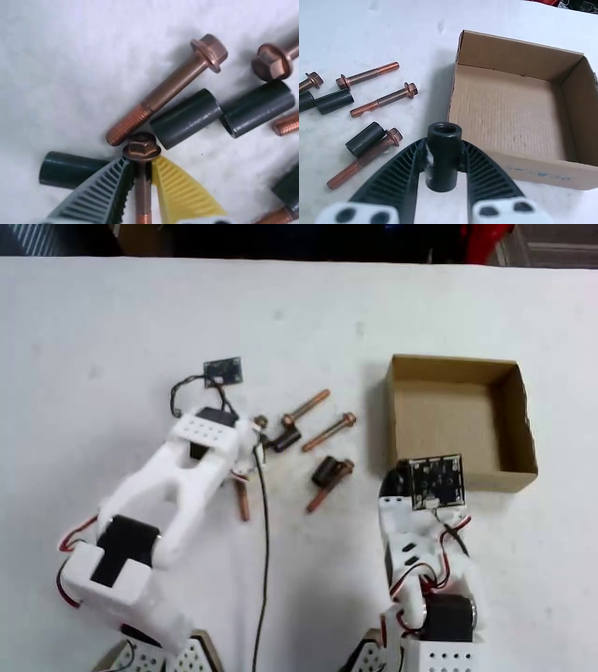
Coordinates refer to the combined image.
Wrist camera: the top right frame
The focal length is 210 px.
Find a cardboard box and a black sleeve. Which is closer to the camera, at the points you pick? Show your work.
Cardboard box: pixel (518, 48), depth: about 24.5 cm
Black sleeve: pixel (444, 158), depth: about 11.7 cm
Comparison: 11.7 < 24.5
Closer to the camera: black sleeve
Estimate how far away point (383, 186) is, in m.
0.090
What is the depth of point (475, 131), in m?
0.226
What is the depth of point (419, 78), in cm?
26.0
